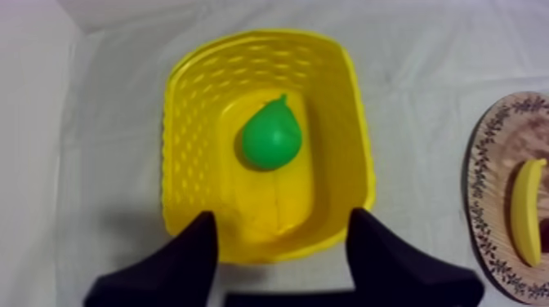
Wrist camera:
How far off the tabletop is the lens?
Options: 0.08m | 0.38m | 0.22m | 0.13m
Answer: 0.38m
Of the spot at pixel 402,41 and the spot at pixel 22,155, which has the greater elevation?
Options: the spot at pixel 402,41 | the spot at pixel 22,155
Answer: the spot at pixel 22,155
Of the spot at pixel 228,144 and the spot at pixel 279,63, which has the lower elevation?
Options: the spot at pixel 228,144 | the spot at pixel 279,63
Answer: the spot at pixel 228,144
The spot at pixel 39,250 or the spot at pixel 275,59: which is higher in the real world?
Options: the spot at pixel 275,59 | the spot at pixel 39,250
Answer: the spot at pixel 275,59
